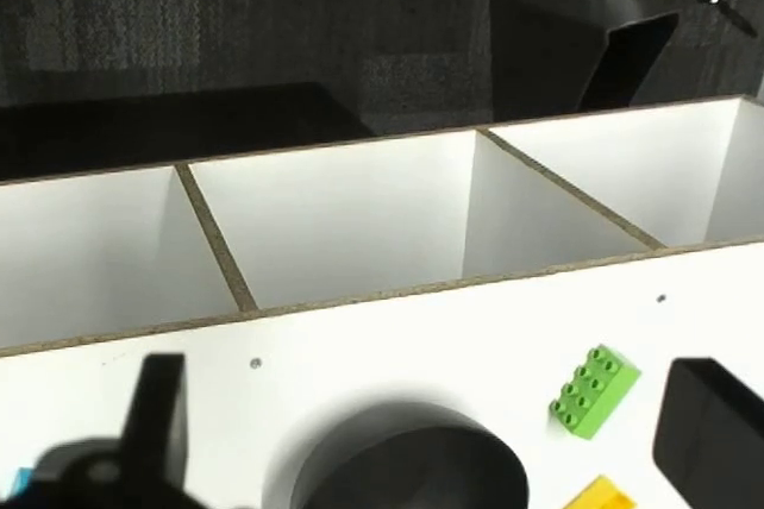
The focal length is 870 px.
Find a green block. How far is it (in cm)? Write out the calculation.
Location: (602, 379)
Endpoints: (566, 427), (621, 355)
Apparent size = √((621 − 566)² + (427 − 355)²) = 91 px
True size ≈ 6.9 cm
Depth = focal length × true size / apparent size = 870 × 6.9 / 91 = 66.0 cm
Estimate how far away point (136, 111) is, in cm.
128.4
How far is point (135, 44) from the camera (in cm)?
130.5
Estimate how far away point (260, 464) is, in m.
0.63
